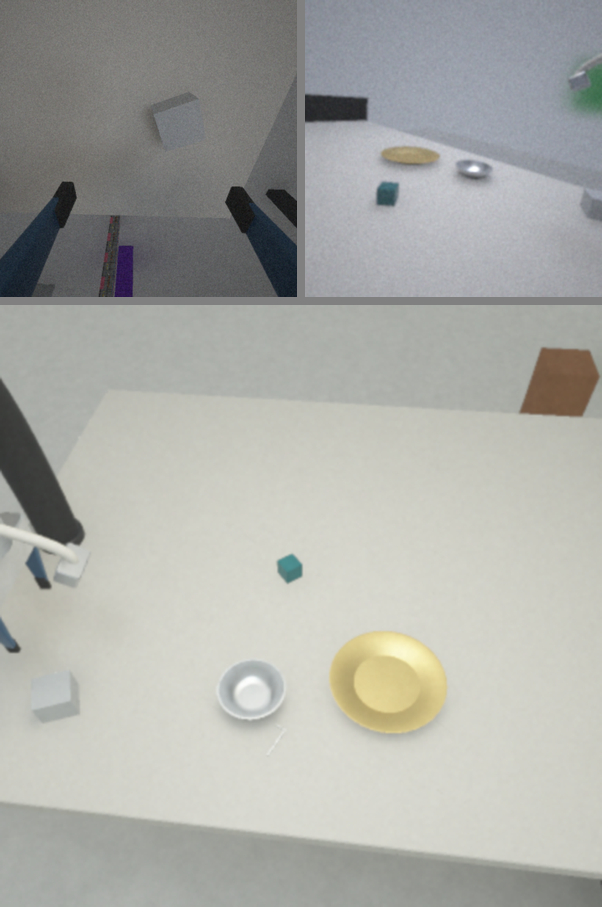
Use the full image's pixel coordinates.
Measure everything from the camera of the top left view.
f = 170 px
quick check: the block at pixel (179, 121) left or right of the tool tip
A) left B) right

B) right

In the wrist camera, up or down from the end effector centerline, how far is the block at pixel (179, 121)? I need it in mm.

up by 7 millimeters

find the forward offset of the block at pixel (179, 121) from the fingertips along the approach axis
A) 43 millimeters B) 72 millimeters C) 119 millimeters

C) 119 millimeters

